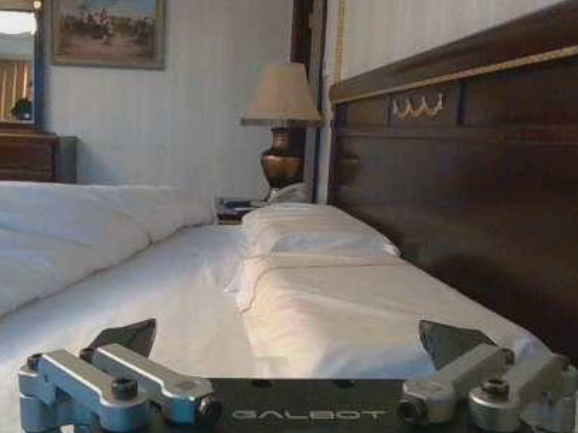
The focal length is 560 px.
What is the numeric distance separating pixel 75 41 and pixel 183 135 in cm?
98.6

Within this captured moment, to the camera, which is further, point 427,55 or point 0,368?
point 427,55

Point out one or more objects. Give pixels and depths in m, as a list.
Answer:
- headboard (497, 159): 1.087 m
- pillows (313, 283): 1.045 m

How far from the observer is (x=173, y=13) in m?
3.86

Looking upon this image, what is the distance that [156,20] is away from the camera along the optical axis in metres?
3.85

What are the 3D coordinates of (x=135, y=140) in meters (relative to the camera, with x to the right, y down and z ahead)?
(-1.113, -0.547, 3.958)

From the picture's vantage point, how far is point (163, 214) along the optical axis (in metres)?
1.79

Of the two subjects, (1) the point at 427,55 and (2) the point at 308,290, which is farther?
(1) the point at 427,55

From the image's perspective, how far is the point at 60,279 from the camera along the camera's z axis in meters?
1.23

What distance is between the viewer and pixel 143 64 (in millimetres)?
3880

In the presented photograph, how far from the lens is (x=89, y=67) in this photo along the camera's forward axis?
3.83 metres

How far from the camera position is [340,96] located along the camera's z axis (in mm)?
2239

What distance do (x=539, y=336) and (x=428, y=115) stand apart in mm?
652

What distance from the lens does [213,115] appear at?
400.9 centimetres

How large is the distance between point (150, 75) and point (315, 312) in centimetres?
339.2

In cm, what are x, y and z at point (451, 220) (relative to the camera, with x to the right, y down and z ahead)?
(36.7, 0.8, 128.2)

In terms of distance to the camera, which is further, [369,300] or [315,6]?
[315,6]

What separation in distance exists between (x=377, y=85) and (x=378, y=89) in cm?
2.8
